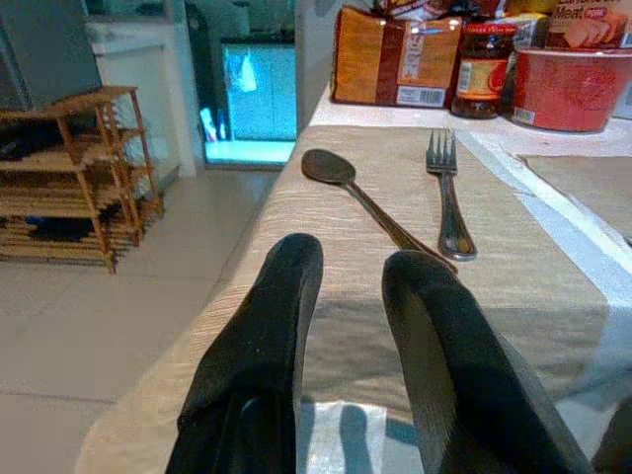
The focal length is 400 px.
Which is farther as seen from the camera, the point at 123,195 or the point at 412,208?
the point at 123,195

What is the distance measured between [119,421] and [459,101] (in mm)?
499

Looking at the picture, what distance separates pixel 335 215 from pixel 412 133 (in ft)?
0.73

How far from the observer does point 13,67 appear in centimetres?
108.6

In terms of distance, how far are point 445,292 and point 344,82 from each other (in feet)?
1.77

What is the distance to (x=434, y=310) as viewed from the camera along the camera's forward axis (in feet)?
0.24

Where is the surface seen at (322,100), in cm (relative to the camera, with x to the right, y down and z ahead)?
(0.2, -20.6, 61.0)

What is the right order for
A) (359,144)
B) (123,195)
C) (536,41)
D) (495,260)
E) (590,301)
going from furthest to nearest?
1. (123,195)
2. (536,41)
3. (359,144)
4. (495,260)
5. (590,301)

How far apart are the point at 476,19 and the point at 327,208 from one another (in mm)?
400

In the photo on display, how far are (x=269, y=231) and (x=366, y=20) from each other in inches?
15.84

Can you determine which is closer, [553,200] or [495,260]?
[495,260]

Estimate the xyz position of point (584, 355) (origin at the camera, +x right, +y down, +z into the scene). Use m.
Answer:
(0.132, 0.061, 0.200)

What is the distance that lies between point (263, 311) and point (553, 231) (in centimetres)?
23.5

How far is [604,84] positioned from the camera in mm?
422

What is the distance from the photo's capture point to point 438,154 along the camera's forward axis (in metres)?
0.36

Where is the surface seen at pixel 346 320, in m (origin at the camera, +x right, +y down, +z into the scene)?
(0.012, 0.042, 0.199)

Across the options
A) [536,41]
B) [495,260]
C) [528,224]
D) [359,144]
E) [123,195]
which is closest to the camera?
[495,260]

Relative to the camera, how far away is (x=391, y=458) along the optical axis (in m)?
0.28

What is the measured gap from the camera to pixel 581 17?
0.42 metres

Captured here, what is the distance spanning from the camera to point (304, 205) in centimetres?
27.4

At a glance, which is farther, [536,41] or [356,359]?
[536,41]

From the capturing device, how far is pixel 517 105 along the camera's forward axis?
1.582 feet

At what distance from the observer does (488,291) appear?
19.7 cm
